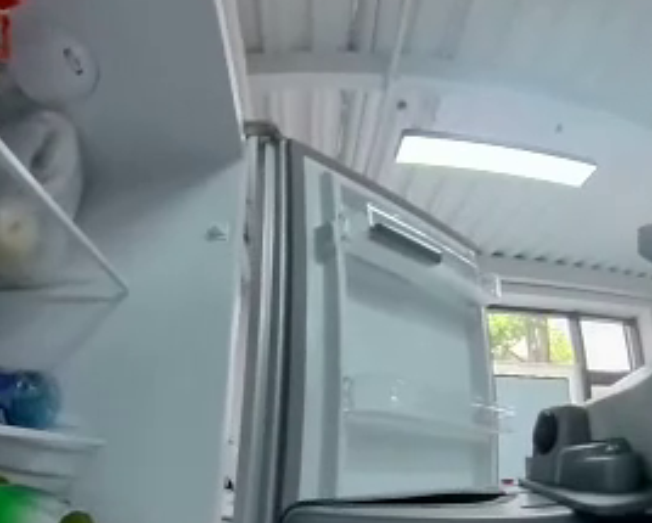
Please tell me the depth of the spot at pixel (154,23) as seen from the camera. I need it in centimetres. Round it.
34 cm
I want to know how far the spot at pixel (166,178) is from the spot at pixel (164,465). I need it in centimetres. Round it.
39 cm
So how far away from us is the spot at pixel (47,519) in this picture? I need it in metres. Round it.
0.20 m
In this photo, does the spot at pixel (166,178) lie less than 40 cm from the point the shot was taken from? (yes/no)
No
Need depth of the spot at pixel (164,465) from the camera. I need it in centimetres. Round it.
32 cm
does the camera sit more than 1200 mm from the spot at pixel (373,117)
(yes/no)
Yes
